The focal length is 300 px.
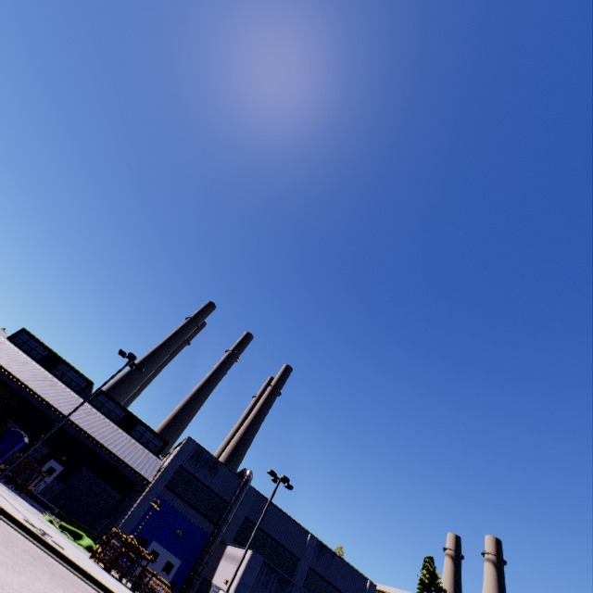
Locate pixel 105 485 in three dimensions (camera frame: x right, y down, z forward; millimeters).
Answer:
(-19823, 19535, 30719)

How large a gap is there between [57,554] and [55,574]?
3188 millimetres

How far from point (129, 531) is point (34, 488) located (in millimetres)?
11863

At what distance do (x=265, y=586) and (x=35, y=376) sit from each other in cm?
2859

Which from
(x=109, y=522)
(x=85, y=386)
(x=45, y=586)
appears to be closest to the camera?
(x=45, y=586)

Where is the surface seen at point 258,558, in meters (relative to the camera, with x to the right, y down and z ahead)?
(-2.63, 18.35, 20.78)

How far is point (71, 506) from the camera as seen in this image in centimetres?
2875

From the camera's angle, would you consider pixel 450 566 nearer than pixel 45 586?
No

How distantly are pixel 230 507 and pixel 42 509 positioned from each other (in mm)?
15349

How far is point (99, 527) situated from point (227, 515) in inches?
517

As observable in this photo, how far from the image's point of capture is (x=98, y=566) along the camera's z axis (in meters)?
17.3

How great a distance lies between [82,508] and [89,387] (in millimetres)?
13084

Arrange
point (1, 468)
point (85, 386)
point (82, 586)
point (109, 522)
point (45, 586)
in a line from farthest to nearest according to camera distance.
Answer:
1. point (85, 386)
2. point (109, 522)
3. point (1, 468)
4. point (82, 586)
5. point (45, 586)

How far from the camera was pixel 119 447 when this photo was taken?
29469 mm

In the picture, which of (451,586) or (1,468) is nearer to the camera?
(1,468)

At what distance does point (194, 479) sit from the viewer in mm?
28219

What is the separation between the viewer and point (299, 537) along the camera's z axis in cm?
2991

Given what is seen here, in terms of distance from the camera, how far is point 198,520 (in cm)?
2680

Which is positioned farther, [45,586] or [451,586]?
[451,586]

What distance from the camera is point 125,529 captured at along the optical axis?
949 inches

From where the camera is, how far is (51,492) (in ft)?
93.1

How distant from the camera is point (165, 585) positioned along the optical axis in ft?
60.3

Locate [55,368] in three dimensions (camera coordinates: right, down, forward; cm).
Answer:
(-2931, 872, 3600)
